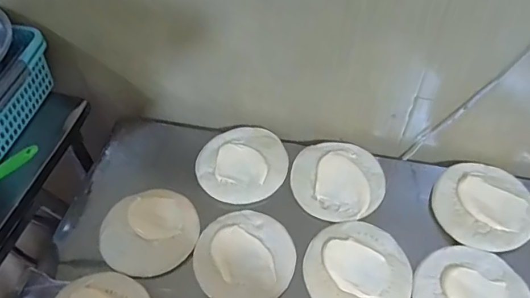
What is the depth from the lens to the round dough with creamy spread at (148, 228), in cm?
68.2
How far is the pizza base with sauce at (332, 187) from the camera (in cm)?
74.1
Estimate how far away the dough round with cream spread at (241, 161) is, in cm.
76.9
